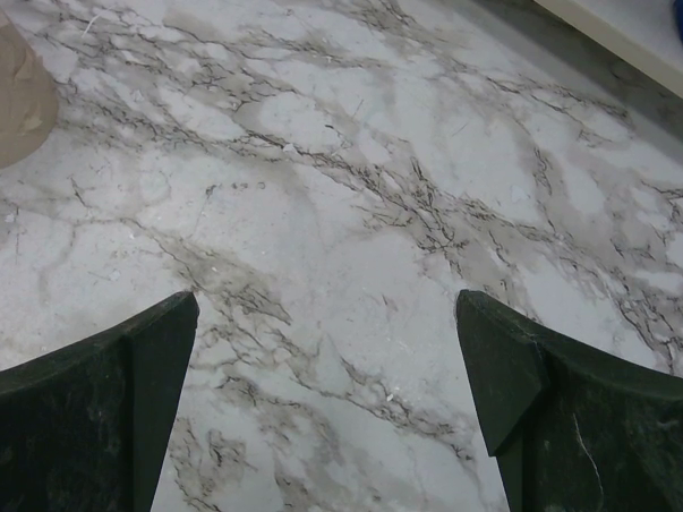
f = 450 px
The gap between the jaw tips and the tan paper roll is about 26 cm.
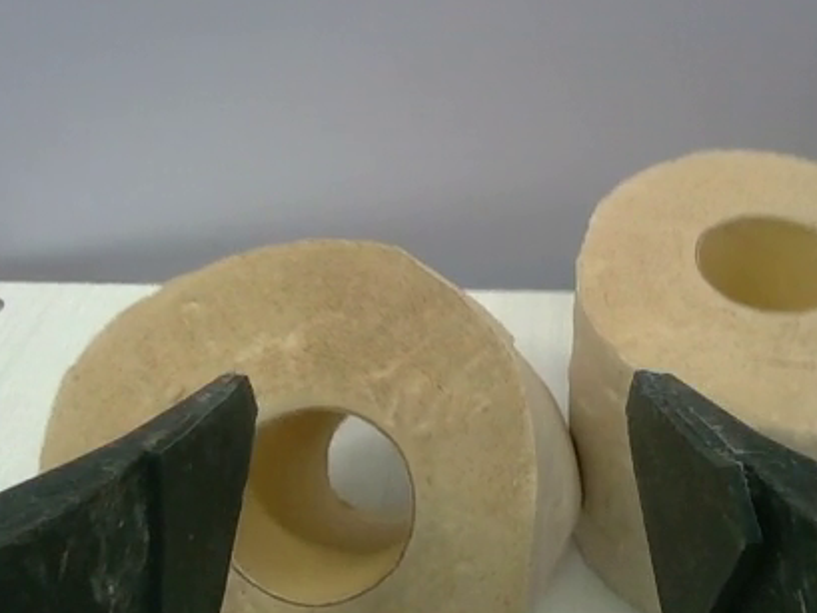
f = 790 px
The gap between the jaw tips and the tan paper towel roll at column 800, row 288 is about 13 cm.
